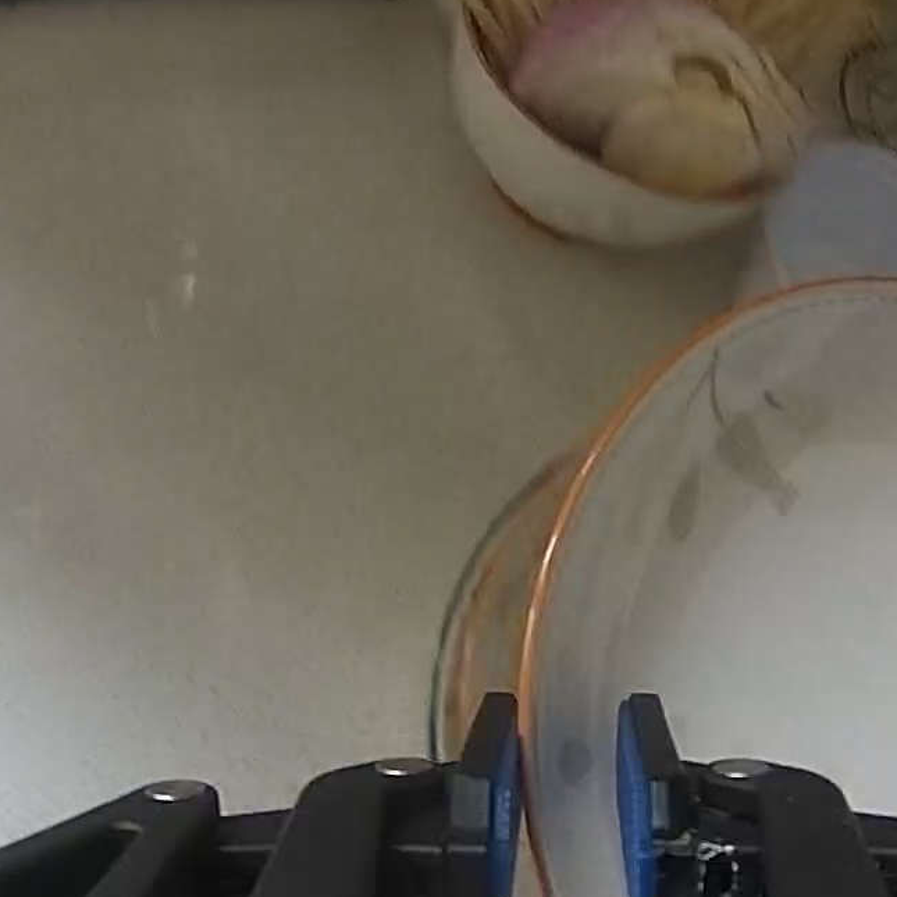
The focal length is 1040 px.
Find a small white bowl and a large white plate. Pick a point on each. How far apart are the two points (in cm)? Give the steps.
Small white bowl: pixel (556, 184), depth ~ 28.4 cm
Large white plate: pixel (872, 536), depth ~ 20.7 cm
Difference in the image plane ~ 11.5 cm
Depth difference = 28.4 - 20.7 = 7.7 cm
Straight-line distance = sqrt(difference in the image plane**2 + depth difference**2) = sqrt(11.5**2 + 7.7**2) = 13.8 cm
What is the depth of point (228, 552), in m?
0.25
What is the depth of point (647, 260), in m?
0.35
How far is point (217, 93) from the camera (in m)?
0.31
